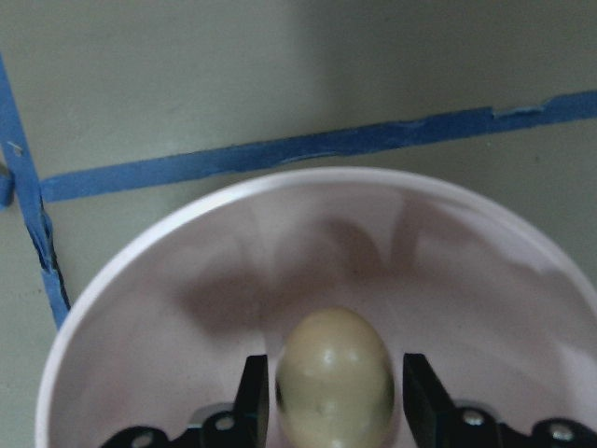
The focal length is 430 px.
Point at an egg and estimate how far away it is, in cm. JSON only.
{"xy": [334, 378], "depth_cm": 14.1}
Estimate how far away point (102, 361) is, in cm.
11.8
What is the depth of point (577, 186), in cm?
16.6
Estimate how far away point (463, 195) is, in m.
0.162
